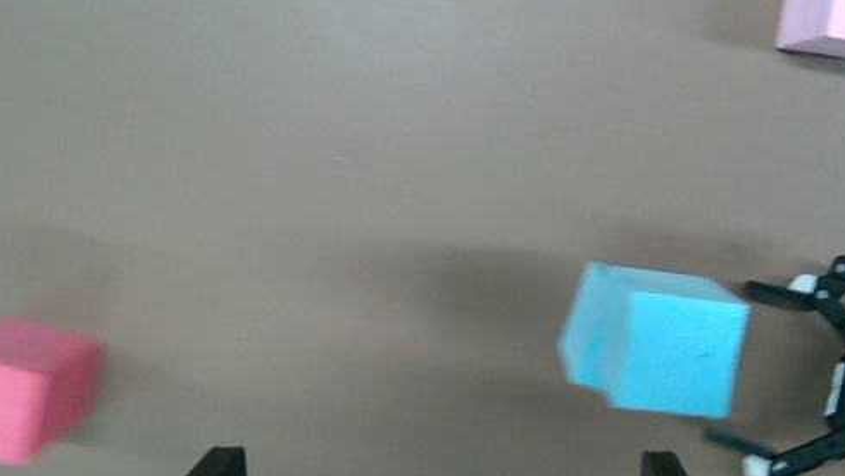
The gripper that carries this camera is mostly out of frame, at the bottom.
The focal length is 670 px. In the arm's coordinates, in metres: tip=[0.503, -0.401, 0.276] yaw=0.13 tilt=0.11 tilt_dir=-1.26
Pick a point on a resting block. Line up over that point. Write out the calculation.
Resting block: pixel (12, 382)
Where the gripper would land: (463, 226)
Error right in the image ≈ -0.259 m
Error up in the image ≈ -0.070 m
Image right, in the arm's axes = (cos(yaw), sin(yaw)) = (cos(0.13), sin(0.13)) = (0.992, 0.130)
Image up, in the arm's axes = (-sin(yaw), cos(yaw)) = (-0.130, 0.992)
Move = error right × image right + error up × image up = -0.259 × (0.992, 0.130) + (-0.070) × (-0.130, 0.992) = (-0.248, -0.103) m
Goal = tip + move = (0.503, -0.401) + (-0.248, -0.103) = (0.255, -0.504) m
Distance to move = √((-0.248)² + (-0.103)²) = 0.269 m
Lined up before the move (within 0.02 m)? 0.269 ≥ 0.02, so no
